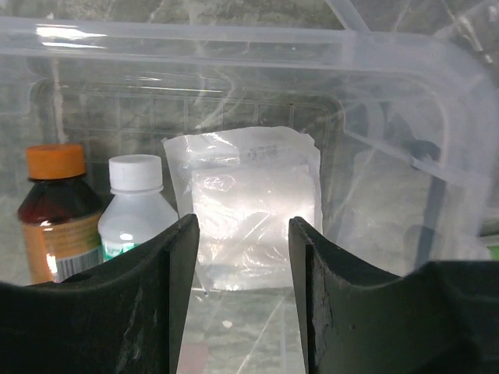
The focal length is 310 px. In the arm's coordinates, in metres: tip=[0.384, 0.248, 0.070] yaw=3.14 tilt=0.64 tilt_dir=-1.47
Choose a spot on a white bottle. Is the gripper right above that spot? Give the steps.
White bottle: pixel (139, 213)
Where the gripper would land: (255, 195)
Gap right in the image ≈ -0.062 m
Gap up in the image ≈ -0.005 m
Image right, in the arm's axes = (cos(yaw), sin(yaw)) = (cos(3.14), sin(3.14)) = (-1.000, 0.002)
Image up, in the arm's axes = (-sin(yaw), cos(yaw)) = (-0.002, -1.000)
Move = gap right · image right + gap up · image up = -0.062 · (-1.000, 0.002) + (-0.005) · (-0.002, -1.000) = (0.062, 0.005) m
Goal = tip + move = (0.384, 0.248) + (0.062, 0.005) = (0.446, 0.253) m
Length of the move = √(0.062² + 0.005²) = 0.062 m
Lined up (within 0.02 m)? 0.062 ≥ 0.02, so no
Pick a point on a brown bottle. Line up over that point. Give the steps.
Brown bottle: pixel (59, 213)
Where the gripper would land: (255, 195)
Gap right in the image ≈ -0.108 m
Gap up in the image ≈ -0.005 m
Image right, in the arm's axes = (cos(yaw), sin(yaw)) = (cos(3.14), sin(3.14)) = (-1.000, 0.002)
Image up, in the arm's axes = (-sin(yaw), cos(yaw)) = (-0.002, -1.000)
Move = gap right · image right + gap up · image up = -0.108 · (-1.000, 0.002) + (-0.005) · (-0.002, -1.000) = (0.108, 0.005) m
Goal = tip + move = (0.384, 0.248) + (0.108, 0.005) = (0.492, 0.253) m
Length of the move = √(0.108² + 0.005²) = 0.108 m
Lined up to begin with (within 0.02 m)? 0.108 ≥ 0.02, so no
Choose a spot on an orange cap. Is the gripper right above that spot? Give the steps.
Orange cap: pixel (51, 161)
Where the gripper would land: (255, 195)
Gap right in the image ≈ -0.111 m
Gap up in the image ≈ 0.024 m
Image right, in the arm's axes = (cos(yaw), sin(yaw)) = (cos(3.14), sin(3.14)) = (-1.000, 0.002)
Image up, in the arm's axes = (-sin(yaw), cos(yaw)) = (-0.002, -1.000)
Move = gap right · image right + gap up · image up = -0.111 · (-1.000, 0.002) + 0.024 · (-0.002, -1.000) = (0.111, -0.024) m
Goal = tip + move = (0.384, 0.248) + (0.111, -0.024) = (0.495, 0.224) m
Length of the move = √(0.111² + (-0.024)²) = 0.114 m
Lined up (within 0.02 m)? 0.114 ≥ 0.02, so no
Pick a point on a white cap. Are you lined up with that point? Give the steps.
White cap: pixel (134, 173)
Where the gripper would land: (255, 195)
Gap right in the image ≈ -0.064 m
Gap up in the image ≈ 0.018 m
Image right, in the arm's axes = (cos(yaw), sin(yaw)) = (cos(3.14), sin(3.14)) = (-1.000, 0.002)
Image up, in the arm's axes = (-sin(yaw), cos(yaw)) = (-0.002, -1.000)
Move = gap right · image right + gap up · image up = -0.064 · (-1.000, 0.002) + 0.018 · (-0.002, -1.000) = (0.064, -0.018) m
Goal = tip + move = (0.384, 0.248) + (0.064, -0.018) = (0.448, 0.230) m
Length of the move = √(0.064² + (-0.018)²) = 0.066 m
Lined up (within 0.02 m)? 0.066 ≥ 0.02, so no
